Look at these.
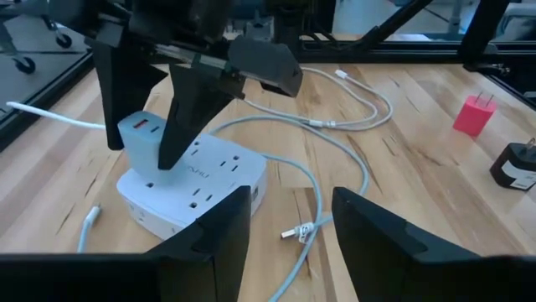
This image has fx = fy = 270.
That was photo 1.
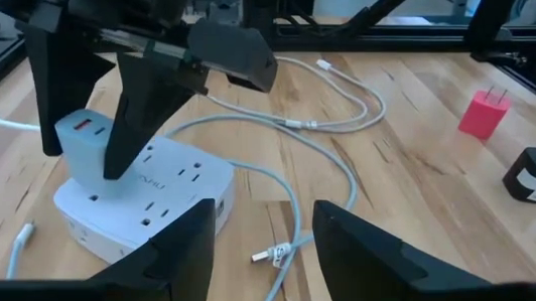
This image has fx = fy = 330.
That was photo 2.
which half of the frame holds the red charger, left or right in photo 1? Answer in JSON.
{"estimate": "right"}

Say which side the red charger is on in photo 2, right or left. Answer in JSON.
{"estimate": "right"}

